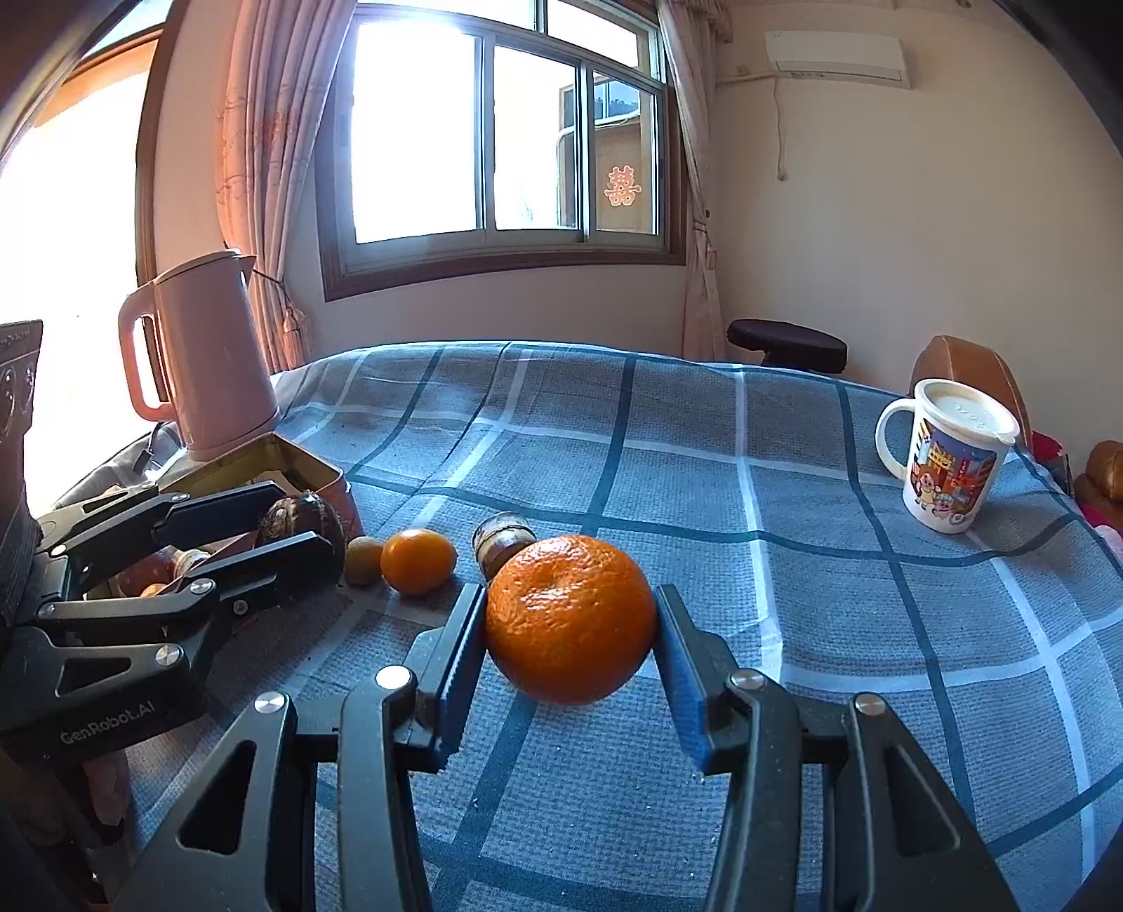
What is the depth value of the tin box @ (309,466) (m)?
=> Around 0.272 metres
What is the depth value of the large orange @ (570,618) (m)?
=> Around 0.096 metres
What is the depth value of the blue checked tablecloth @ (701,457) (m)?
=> Around 0.340 metres
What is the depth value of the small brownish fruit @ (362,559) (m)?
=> Around 0.216 metres
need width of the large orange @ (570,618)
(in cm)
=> Around 4.3 centimetres
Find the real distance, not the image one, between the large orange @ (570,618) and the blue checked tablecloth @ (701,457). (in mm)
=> Around 272 millimetres
